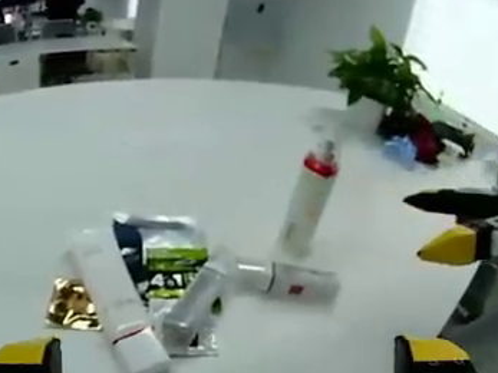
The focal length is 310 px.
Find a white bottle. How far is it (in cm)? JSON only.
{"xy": [319, 167], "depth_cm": 32.7}
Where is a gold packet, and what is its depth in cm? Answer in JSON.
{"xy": [72, 310], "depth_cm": 26.8}
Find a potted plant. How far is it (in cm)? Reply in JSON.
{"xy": [379, 79], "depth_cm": 81.4}
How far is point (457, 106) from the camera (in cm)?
159.1
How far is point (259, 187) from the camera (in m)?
0.523
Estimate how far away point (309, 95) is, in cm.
134.2
